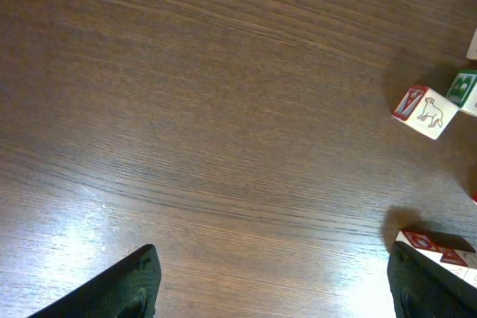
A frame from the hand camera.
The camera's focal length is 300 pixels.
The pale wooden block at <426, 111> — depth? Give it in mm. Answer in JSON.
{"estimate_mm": 222}

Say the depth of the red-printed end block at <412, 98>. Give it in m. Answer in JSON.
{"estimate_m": 0.232}

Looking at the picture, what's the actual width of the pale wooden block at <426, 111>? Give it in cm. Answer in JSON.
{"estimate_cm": 3.8}

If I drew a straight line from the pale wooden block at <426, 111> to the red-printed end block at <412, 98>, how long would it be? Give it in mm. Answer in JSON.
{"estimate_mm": 16}

